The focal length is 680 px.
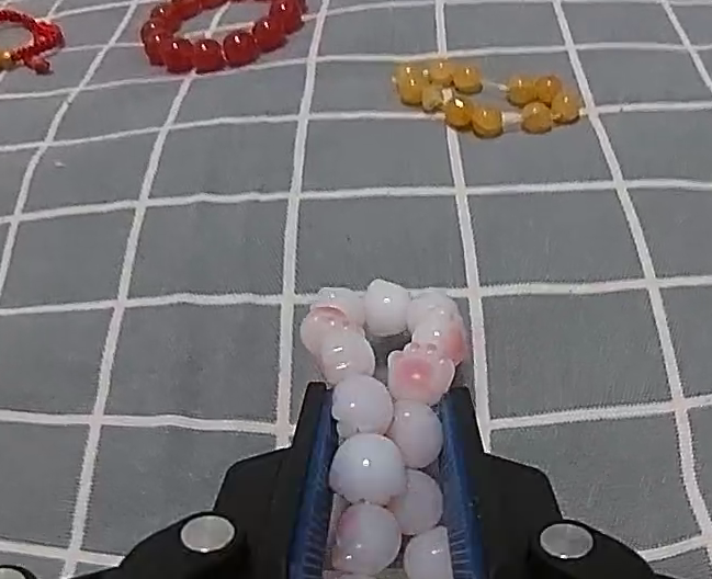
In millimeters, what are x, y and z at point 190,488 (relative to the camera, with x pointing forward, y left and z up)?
(153, 39, -47)

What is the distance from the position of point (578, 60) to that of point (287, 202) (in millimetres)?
124

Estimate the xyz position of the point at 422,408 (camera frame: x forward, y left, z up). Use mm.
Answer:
(117, -12, -21)

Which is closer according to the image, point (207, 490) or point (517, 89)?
point (207, 490)

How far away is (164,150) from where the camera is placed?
0.736ft

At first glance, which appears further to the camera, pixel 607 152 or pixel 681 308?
pixel 607 152

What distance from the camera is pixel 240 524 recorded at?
0.081m

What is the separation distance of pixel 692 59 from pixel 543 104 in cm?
7.4

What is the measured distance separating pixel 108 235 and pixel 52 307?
1.17 inches

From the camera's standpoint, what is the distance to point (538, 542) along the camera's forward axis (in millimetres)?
73

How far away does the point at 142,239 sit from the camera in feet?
0.660

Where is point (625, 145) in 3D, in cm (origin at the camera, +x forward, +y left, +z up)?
(20.6, -8.8, 4.7)

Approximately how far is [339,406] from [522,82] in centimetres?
15.3

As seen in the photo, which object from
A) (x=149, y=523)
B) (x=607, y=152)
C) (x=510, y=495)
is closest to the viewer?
(x=510, y=495)

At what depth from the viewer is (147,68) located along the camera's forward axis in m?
0.265

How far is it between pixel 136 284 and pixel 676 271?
15.5 centimetres

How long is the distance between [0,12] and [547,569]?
364mm

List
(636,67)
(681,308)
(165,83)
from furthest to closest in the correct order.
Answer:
(165,83) > (636,67) > (681,308)

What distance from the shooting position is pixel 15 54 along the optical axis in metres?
0.273

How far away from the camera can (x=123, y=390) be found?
17.0 centimetres

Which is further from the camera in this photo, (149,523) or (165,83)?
(165,83)

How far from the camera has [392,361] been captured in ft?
0.403

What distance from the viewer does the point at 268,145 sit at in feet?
0.724
